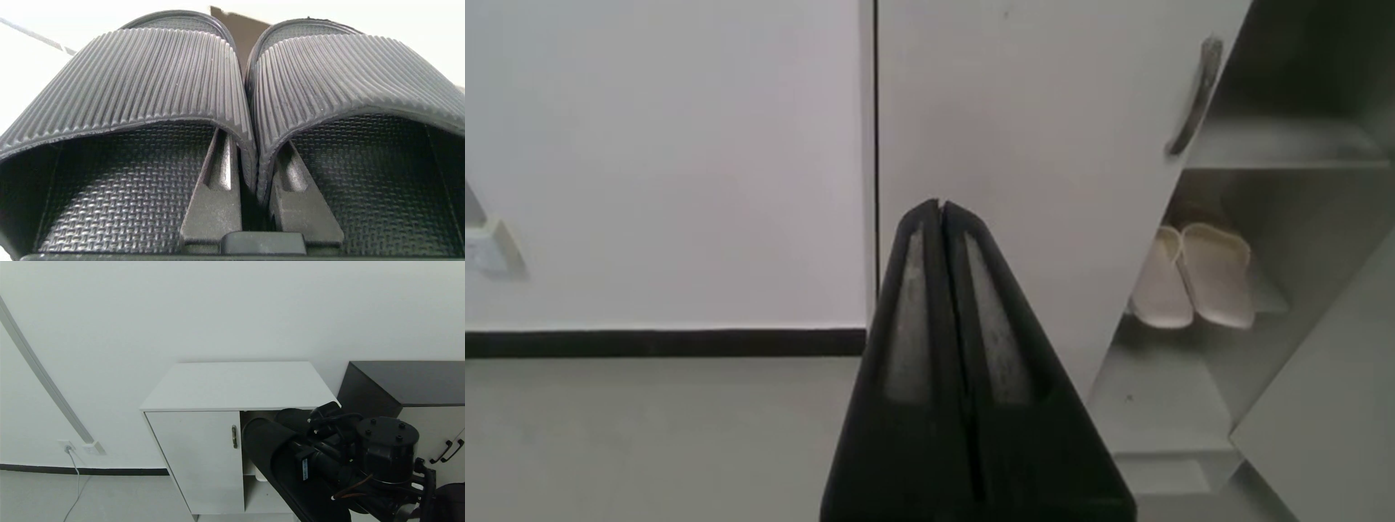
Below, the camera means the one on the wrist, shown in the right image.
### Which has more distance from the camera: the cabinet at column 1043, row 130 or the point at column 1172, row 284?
the point at column 1172, row 284

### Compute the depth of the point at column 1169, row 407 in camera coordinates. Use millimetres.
877 millimetres

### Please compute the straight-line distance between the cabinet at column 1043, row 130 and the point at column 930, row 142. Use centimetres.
8.5 centimetres

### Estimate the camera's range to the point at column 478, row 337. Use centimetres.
96.1 centimetres

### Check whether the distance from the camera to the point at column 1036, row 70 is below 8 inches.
nope

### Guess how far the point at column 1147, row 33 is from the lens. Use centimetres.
40.5 centimetres

